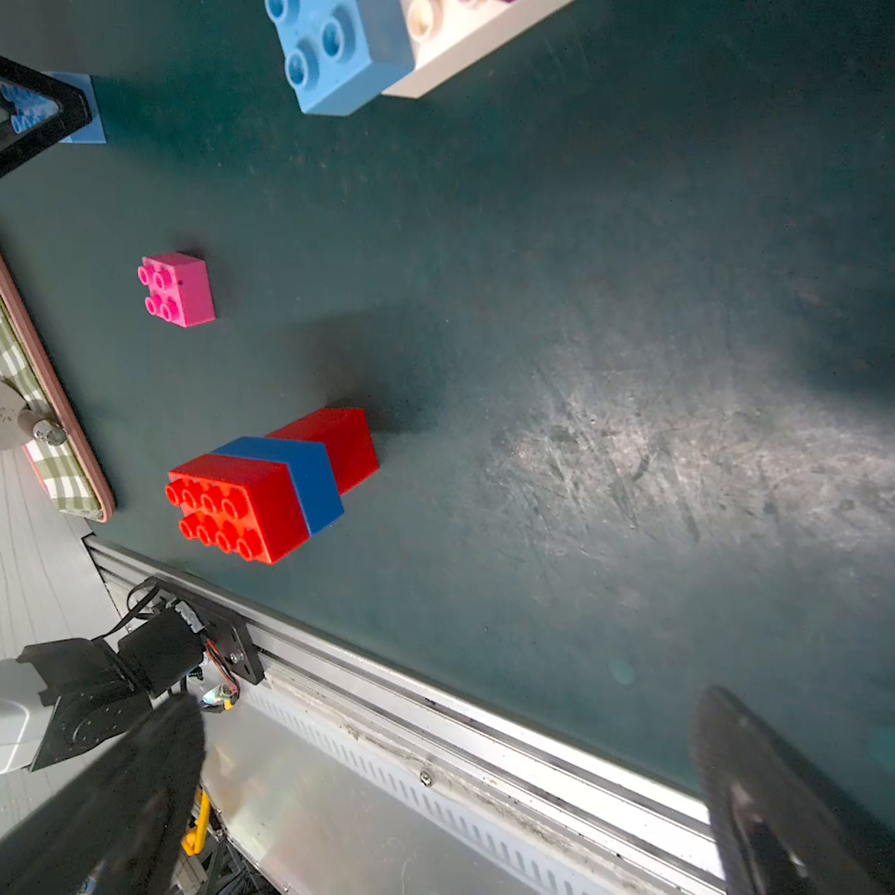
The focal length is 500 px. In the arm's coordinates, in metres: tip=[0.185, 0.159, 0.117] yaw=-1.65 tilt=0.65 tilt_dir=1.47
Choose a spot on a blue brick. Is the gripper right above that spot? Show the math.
Blue brick: pixel (342, 39)
Going straight down, the gripper lands at: (628, 478)
Offset right in the image ~ -0.080 m
Offset up in the image ~ 0.118 m
Image right, in the arm's axes = (cos(yaw), sin(yaw)) = (cos(-1.65), sin(-1.65)) = (-0.079, -0.997)
Image up, in the arm's axes = (-sin(yaw), cos(yaw)) = (0.997, -0.079)
Move = offset right * image right + offset up * image up = -0.080 * (-0.079, -0.997) + 0.118 * (0.997, -0.079) = (0.124, 0.070) m
Goal = tip + move = (0.185, 0.159) + (0.124, 0.070) = (0.309, 0.229) m
Distance to move = sqrt(0.124**2 + 0.070**2) = 0.142 m
Lined up (within 0.02 m)? 0.142 >= 0.02, so no
